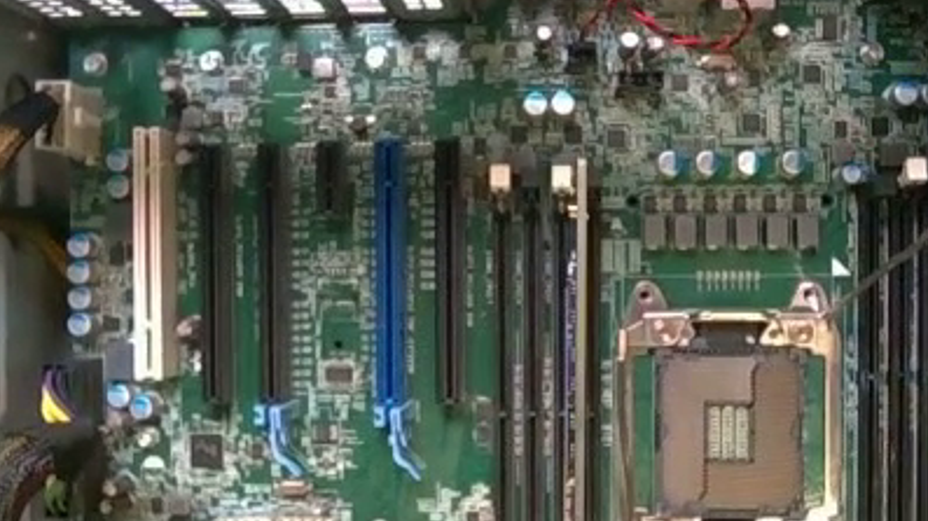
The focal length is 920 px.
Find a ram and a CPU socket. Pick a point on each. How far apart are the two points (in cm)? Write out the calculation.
Ram: at (578, 372), depth ≈ 31.8 cm
CPU socket: at (728, 431), depth ≈ 31.7 cm
Offset in the image plane ≈ 5.5 cm
Depth offset = 31.8 - 31.7 = 0.1 cm
Total distance = √(offset in the image plane² + depth offset²) = √(5.5² + 0.1²) = 5.5 cm
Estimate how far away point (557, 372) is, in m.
0.32
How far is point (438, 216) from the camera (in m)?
0.32
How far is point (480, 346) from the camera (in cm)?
32.1
